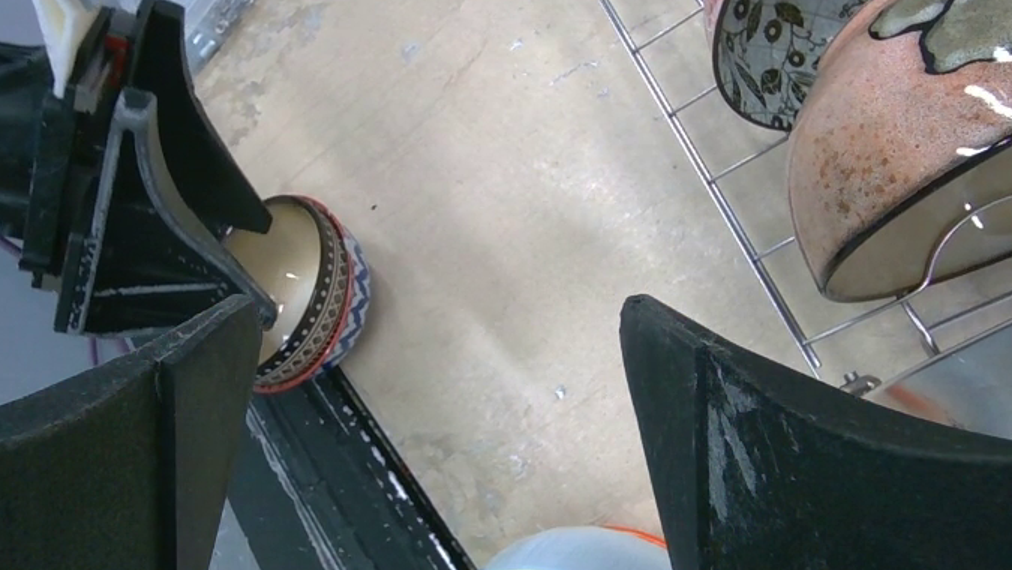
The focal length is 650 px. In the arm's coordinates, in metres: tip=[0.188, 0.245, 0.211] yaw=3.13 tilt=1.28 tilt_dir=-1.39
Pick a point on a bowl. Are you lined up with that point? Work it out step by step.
Bowl: at (931, 135)
Going straight down, the gripper lands at: (672, 387)
Gap right in the image ≈ 0.103 m
Gap up in the image ≈ 0.034 m
Image right, in the arm's axes = (cos(yaw), sin(yaw)) = (cos(3.13), sin(3.13)) = (-1.000, 0.012)
Image up, in the arm's axes = (-sin(yaw), cos(yaw)) = (-0.012, -1.000)
Move = gap right · image right + gap up · image up = 0.103 · (-1.000, 0.012) + 0.034 · (-0.012, -1.000) = (-0.103, -0.033) m
Goal = tip + move = (0.188, 0.245) + (-0.103, -0.033) = (0.085, 0.212) m
Length of the move = √((-0.103)² + (-0.033)²) = 0.108 m
Lined up (within 0.02 m)? 0.108 ≥ 0.02, so no
